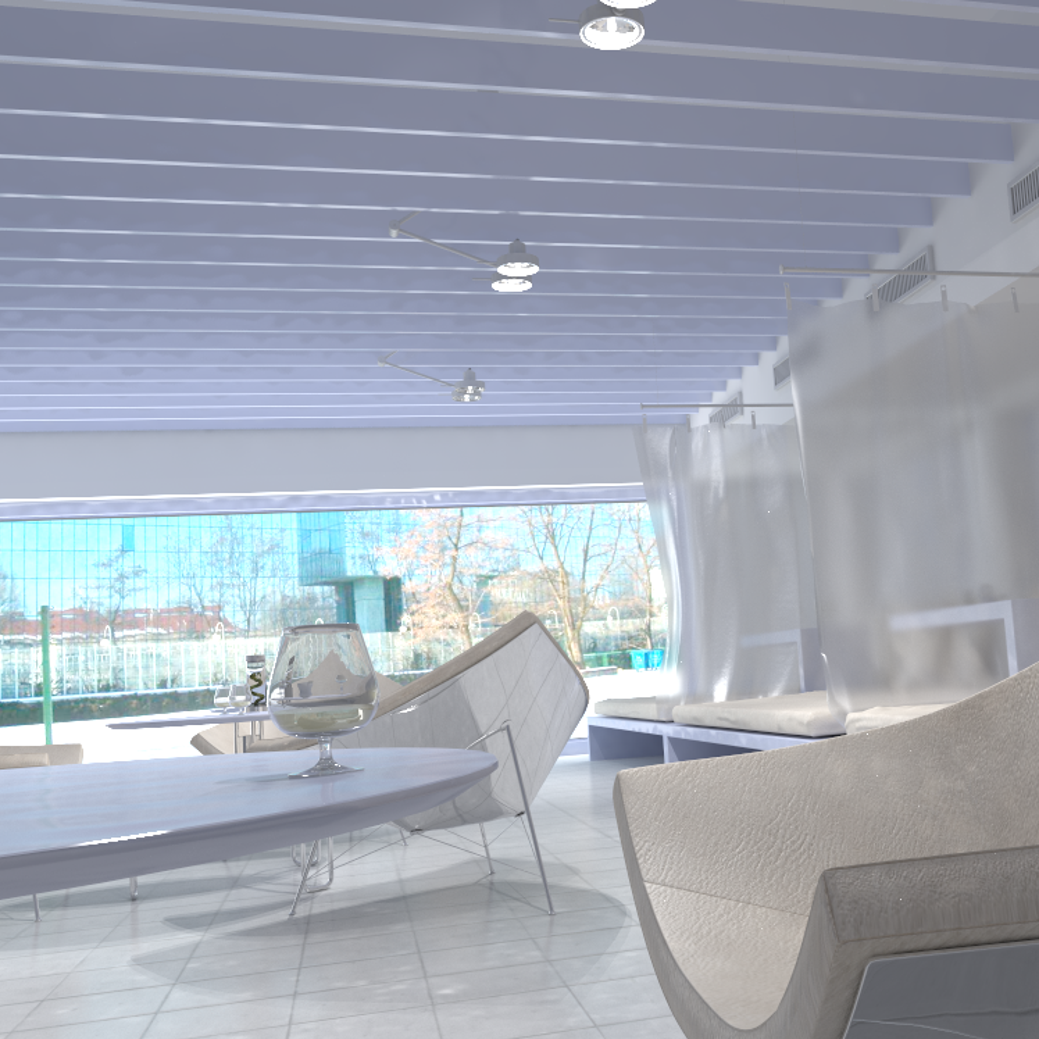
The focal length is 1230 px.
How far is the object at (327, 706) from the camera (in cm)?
76.9
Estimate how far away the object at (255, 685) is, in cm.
397.6
